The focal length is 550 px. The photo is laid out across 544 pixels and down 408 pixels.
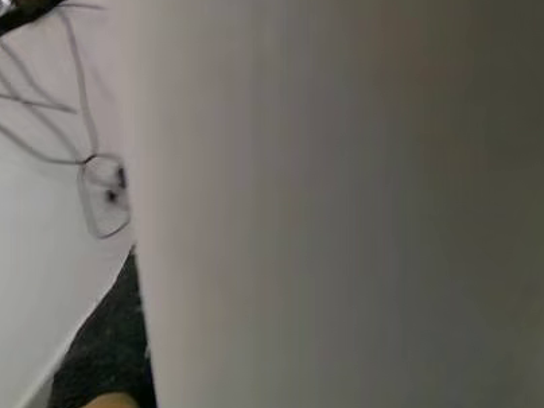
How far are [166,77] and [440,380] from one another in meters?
0.05

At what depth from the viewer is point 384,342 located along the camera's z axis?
0.06 meters

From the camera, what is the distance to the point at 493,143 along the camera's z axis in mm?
53

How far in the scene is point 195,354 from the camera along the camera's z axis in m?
0.07

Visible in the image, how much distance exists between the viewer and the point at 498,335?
63 millimetres

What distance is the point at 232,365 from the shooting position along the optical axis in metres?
0.07

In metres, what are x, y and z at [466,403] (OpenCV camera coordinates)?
(0.023, 0.023, 0.067)

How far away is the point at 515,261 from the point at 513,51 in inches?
0.89

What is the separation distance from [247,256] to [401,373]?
2.3 cm

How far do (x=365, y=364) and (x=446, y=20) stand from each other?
0.131 ft

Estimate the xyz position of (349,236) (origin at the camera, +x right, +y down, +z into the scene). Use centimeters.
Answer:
(0.8, 0.3, 5.8)

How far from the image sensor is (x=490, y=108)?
0.170 ft

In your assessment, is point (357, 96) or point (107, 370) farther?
point (107, 370)

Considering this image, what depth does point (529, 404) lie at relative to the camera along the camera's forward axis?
0.07 metres

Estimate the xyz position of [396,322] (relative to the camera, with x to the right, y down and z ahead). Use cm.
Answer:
(1.4, 1.3, 6.3)

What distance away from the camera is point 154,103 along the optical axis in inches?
2.34

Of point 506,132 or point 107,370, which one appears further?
point 107,370

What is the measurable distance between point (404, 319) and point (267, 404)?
0.02m

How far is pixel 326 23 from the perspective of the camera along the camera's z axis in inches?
2.03
